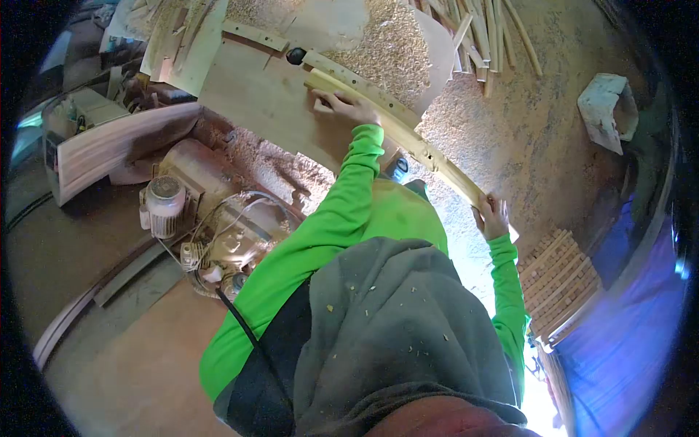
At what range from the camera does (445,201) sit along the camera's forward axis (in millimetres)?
1360

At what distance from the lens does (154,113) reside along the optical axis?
2.617 ft

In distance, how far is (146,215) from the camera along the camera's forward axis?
68.5 cm

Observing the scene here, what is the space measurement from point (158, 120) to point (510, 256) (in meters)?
1.693

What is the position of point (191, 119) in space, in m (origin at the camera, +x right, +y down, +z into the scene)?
(-1.064, -0.690, 1.125)

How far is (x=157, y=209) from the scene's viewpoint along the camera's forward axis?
66.0 centimetres

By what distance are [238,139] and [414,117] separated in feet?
4.223

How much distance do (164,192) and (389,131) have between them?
85.9 centimetres

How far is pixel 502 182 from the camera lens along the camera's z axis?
1.217 metres

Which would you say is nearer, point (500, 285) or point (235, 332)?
point (235, 332)

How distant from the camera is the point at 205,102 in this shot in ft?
1.501

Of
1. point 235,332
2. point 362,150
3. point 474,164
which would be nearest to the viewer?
point 235,332

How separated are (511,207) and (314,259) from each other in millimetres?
1582

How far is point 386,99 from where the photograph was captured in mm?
419

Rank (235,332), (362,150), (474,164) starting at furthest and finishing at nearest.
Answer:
(474,164), (362,150), (235,332)

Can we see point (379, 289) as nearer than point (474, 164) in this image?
Yes

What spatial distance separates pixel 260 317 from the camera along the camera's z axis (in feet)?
0.635

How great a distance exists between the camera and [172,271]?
2.699 ft

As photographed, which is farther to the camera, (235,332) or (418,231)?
(418,231)

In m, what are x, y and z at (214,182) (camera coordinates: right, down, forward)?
(-0.625, -0.179, 0.904)

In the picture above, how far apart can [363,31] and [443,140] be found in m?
0.975

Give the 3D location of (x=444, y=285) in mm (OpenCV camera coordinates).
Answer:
(105, 70, 221)

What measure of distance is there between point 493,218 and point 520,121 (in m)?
1.111
